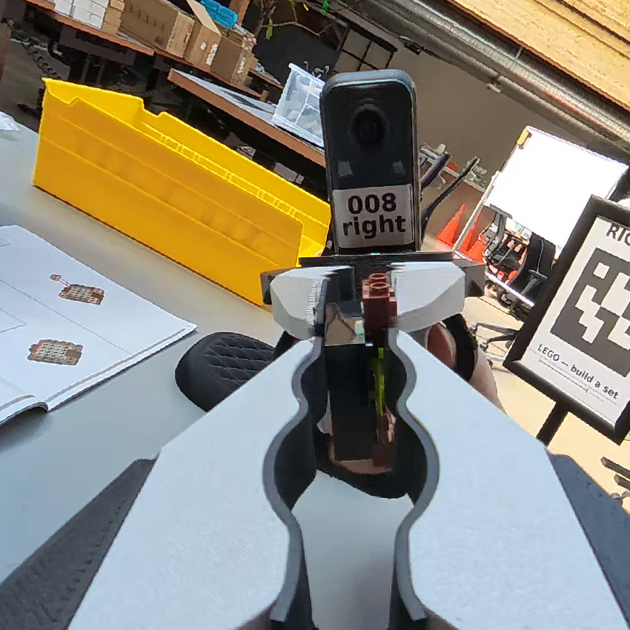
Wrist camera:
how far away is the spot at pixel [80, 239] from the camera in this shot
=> The spot at pixel [80, 239] sits about 59.1 cm away.
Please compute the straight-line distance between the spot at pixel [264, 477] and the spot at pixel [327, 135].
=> Looks like 23.2 cm.
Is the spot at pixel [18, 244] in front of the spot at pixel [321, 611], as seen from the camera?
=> Nope.
